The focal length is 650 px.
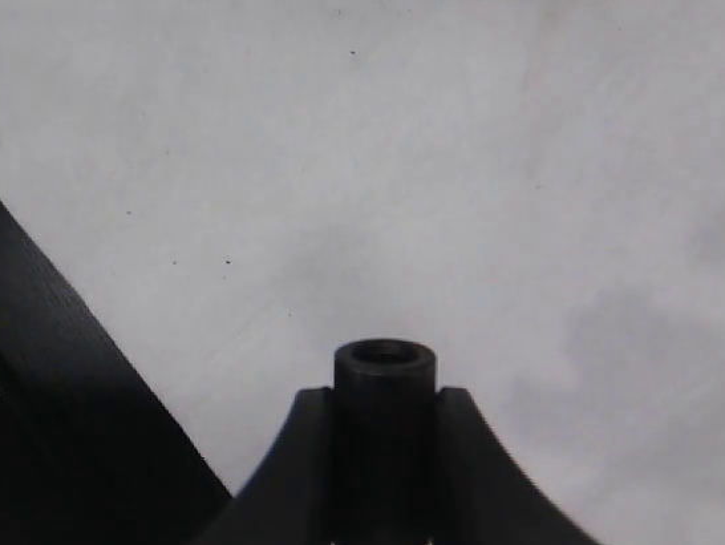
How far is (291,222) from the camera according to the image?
28.4cm

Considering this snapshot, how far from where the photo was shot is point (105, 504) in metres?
0.292

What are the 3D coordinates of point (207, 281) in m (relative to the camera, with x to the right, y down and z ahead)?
(-0.067, 0.004, 0.288)

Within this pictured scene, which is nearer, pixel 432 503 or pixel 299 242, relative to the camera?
pixel 432 503

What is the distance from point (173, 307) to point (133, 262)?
0.026 meters

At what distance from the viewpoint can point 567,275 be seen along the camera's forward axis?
0.901ft

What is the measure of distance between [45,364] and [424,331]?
164 millimetres

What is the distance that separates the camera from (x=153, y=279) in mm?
290

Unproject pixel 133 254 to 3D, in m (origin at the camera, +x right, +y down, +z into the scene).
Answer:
(-0.100, -0.008, 0.290)

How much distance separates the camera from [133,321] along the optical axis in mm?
292

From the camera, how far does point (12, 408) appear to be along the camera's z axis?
293mm

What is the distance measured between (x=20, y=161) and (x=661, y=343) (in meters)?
0.286

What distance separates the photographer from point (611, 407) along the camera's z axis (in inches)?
10.88

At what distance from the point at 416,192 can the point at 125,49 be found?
0.462 ft

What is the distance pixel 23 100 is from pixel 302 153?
12.6 centimetres

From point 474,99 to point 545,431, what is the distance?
0.143 meters

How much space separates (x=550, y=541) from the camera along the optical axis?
0.249 feet

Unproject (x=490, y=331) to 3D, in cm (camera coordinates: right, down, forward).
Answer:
(5.4, 2.5, 27.9)

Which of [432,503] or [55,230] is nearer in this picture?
[432,503]

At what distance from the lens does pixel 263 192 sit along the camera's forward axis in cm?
28.4
